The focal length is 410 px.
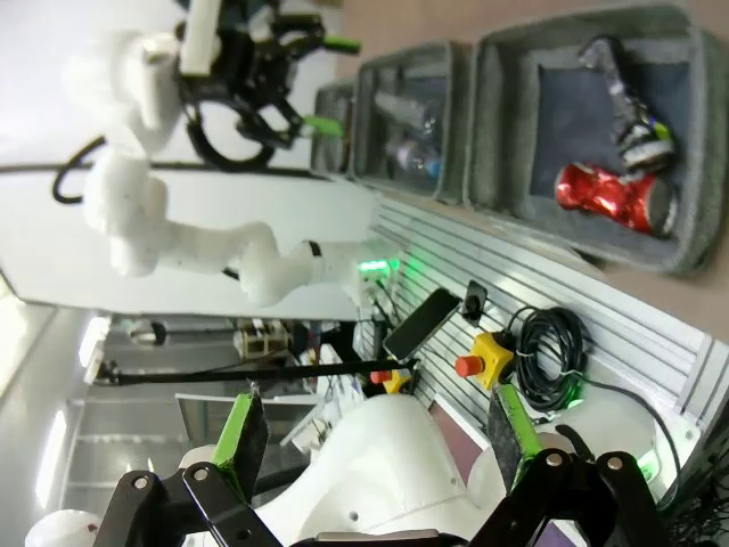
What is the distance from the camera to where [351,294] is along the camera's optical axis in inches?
43.74

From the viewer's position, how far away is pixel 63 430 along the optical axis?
275.8 cm

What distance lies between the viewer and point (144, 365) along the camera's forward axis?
401.5cm

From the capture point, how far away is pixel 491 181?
47.2 centimetres

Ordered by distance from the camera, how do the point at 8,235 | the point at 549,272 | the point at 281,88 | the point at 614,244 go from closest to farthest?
the point at 614,244 < the point at 281,88 < the point at 549,272 < the point at 8,235

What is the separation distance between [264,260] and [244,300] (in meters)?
1.094

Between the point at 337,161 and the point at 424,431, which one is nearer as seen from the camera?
the point at 424,431

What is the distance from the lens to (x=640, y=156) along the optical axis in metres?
0.297

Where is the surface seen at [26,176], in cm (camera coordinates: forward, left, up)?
(123.3, 136.6, 42.7)

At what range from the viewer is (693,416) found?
0.371 meters

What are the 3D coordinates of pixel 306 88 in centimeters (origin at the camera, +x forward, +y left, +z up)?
(141.9, 21.6, 71.9)

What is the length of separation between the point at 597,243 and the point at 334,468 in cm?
30.8

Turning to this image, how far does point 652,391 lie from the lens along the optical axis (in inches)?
16.91

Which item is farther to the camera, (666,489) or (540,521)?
(666,489)

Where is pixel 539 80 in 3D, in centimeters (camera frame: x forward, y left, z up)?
(43.0, -21.0, 24.3)

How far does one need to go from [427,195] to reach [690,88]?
1.202ft

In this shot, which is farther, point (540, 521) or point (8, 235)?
point (8, 235)

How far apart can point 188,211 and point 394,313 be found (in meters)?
0.960

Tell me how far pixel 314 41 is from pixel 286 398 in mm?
834

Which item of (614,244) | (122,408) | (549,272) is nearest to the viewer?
(614,244)

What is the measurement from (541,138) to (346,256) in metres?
0.698

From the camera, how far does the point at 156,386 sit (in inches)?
149.34

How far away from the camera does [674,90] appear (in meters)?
0.274
